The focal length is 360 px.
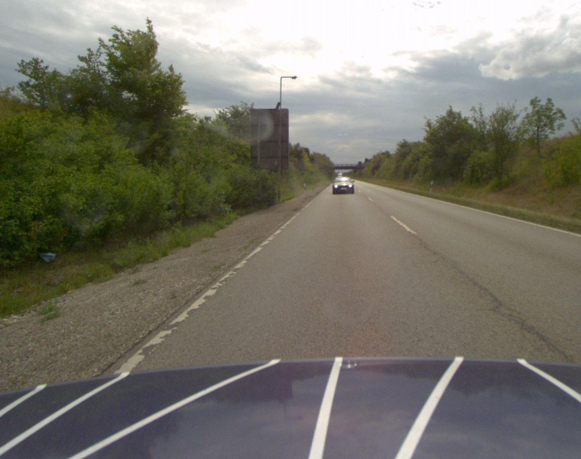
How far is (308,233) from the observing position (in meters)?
10.4

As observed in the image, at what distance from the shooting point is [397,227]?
1091cm

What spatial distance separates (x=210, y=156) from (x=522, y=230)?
14.8 m

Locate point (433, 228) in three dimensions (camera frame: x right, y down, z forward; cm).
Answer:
(436, -1, 1030)

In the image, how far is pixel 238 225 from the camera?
15.1m

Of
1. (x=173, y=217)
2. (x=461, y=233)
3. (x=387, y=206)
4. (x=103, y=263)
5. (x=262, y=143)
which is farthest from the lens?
(x=262, y=143)

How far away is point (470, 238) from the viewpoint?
27.9 ft

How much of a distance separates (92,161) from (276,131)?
13.3 metres

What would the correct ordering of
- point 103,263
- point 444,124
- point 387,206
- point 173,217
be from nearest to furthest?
point 103,263, point 173,217, point 387,206, point 444,124

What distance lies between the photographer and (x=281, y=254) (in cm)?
786

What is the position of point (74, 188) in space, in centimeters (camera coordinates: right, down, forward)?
(-486, -102, 892)

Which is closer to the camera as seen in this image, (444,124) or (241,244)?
(241,244)

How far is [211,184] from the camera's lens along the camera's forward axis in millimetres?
16816

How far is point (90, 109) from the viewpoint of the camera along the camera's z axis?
14117mm

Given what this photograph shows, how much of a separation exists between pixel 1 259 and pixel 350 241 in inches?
261

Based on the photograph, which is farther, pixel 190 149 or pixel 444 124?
pixel 444 124

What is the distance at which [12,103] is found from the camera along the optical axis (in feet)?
45.3

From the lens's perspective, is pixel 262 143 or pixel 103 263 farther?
pixel 262 143

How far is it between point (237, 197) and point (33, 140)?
10.5 metres

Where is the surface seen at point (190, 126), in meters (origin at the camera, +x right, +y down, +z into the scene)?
(-5.21, -5.54, 19.30)

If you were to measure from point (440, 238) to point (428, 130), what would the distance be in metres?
35.8

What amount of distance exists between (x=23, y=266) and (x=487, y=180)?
2505cm

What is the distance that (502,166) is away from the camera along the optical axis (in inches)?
822
